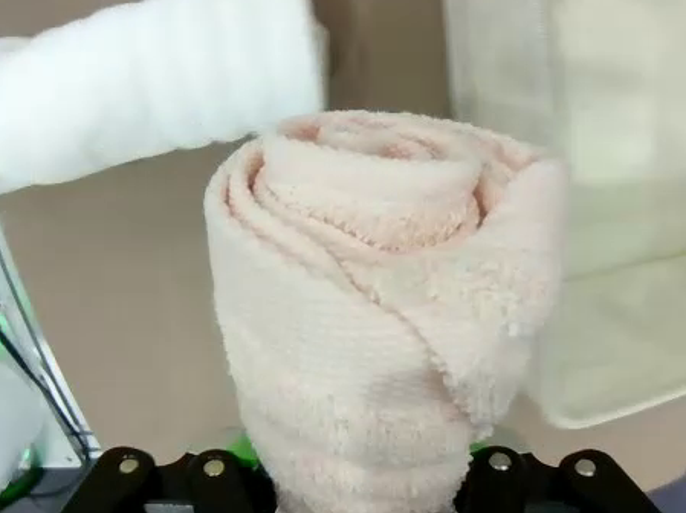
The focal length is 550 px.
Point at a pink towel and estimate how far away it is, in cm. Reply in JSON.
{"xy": [375, 310], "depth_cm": 8.0}
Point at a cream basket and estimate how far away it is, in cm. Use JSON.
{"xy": [488, 64], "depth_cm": 26.0}
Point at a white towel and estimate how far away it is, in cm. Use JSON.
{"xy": [136, 70], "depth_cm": 22.9}
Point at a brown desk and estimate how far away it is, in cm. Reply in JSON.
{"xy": [127, 278], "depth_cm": 35.4}
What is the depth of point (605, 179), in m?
0.363
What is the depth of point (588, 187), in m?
0.364
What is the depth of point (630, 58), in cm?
32.6
